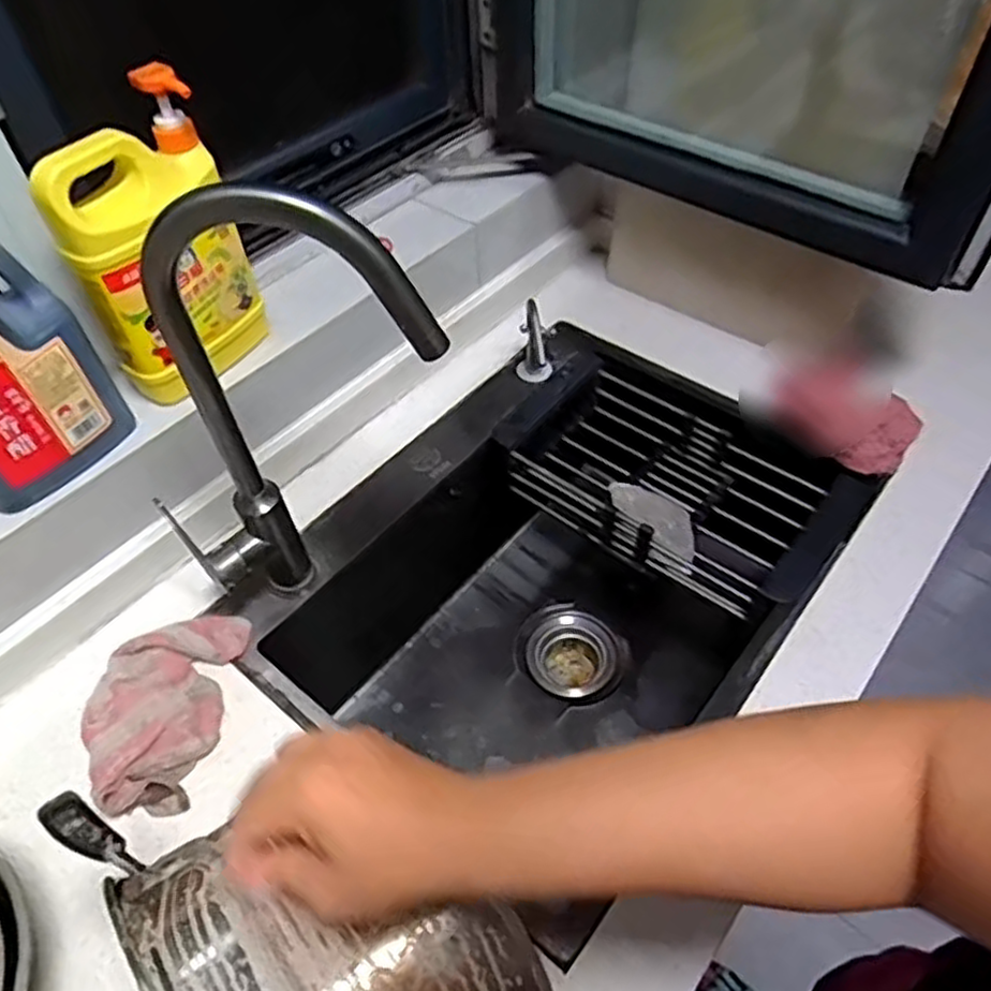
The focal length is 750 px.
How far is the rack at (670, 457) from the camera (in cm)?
86.3
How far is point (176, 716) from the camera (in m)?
0.621
